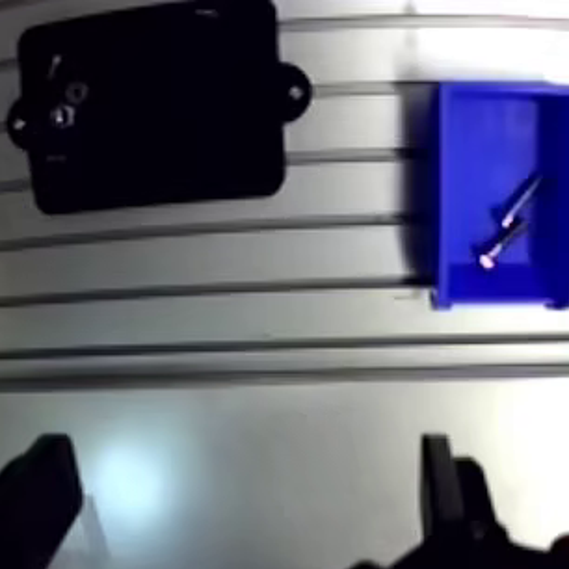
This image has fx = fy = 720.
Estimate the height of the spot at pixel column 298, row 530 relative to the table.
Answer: 0.0 cm.
